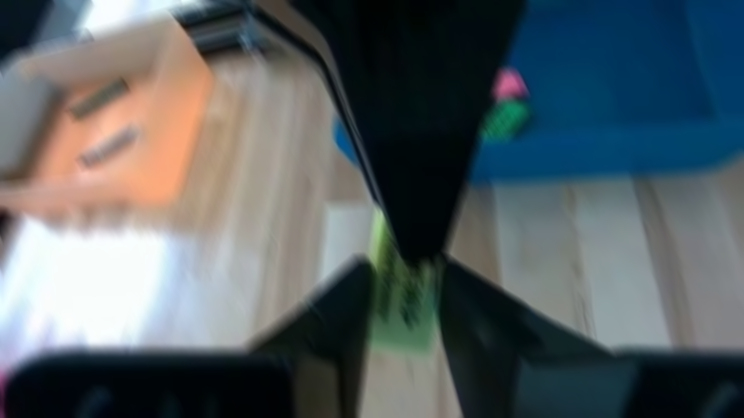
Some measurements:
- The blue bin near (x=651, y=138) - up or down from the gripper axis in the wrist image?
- Up.
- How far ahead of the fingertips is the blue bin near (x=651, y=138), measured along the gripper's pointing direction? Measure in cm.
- 10.5 cm.
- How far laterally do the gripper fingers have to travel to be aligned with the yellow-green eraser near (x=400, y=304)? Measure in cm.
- Left by 0.3 cm.
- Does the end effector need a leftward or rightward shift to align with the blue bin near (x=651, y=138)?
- Right.
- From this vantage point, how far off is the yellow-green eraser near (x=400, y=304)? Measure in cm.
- 10.0 cm.
